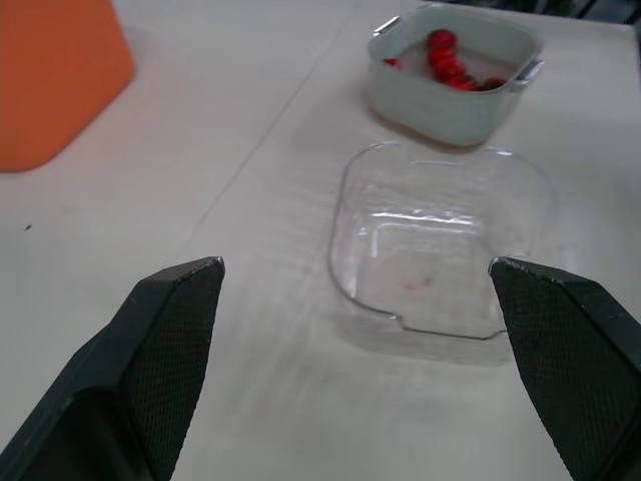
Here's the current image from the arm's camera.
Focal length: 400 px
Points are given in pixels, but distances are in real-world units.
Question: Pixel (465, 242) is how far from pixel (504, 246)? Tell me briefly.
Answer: The distance is about 3.3cm.

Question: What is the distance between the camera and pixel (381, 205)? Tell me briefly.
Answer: Maybe 36.3cm.

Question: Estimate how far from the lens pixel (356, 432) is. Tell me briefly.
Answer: The depth is 25.0cm.

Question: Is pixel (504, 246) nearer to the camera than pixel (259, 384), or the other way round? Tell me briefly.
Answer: Pixel (259, 384) is nearer.

